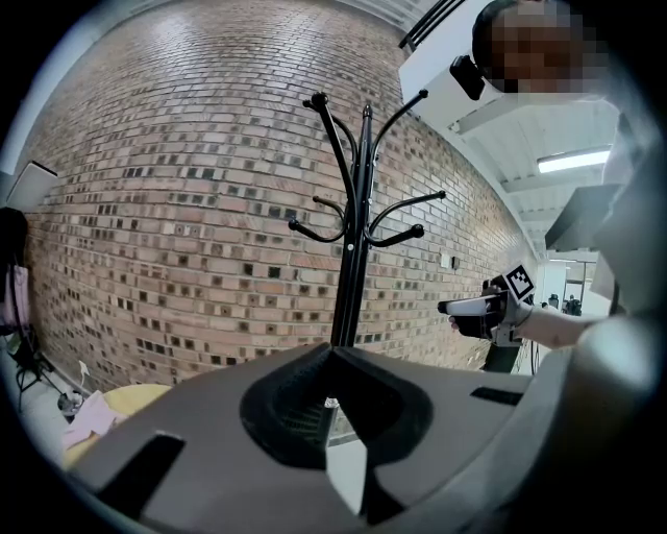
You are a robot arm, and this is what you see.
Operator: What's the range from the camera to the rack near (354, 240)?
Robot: 342 mm
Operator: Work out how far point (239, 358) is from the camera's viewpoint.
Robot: 627 mm
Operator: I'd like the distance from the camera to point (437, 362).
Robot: 1191 mm
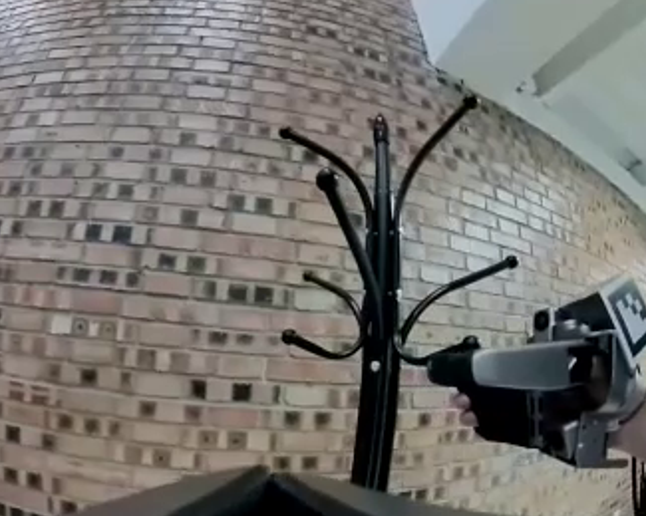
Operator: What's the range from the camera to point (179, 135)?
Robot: 885 mm
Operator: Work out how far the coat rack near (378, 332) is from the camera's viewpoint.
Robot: 442 mm
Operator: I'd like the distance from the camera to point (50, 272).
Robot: 652 mm
